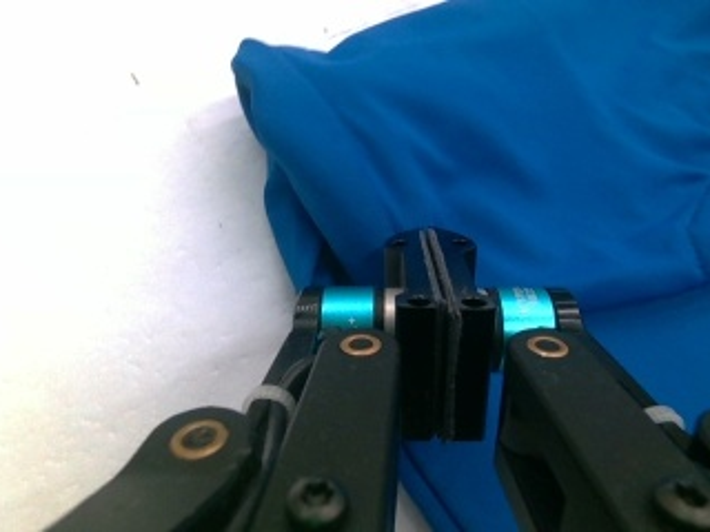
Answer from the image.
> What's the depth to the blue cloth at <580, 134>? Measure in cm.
The depth is 15.2 cm.
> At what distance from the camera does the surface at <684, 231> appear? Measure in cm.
Maybe 13.1 cm.
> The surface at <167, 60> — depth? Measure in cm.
The depth is 15.9 cm.
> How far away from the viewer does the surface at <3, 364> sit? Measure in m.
The camera is 0.111 m from the surface at <3, 364>.
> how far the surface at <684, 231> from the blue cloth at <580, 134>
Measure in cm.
Around 4.4 cm.
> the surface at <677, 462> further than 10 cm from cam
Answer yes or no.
No
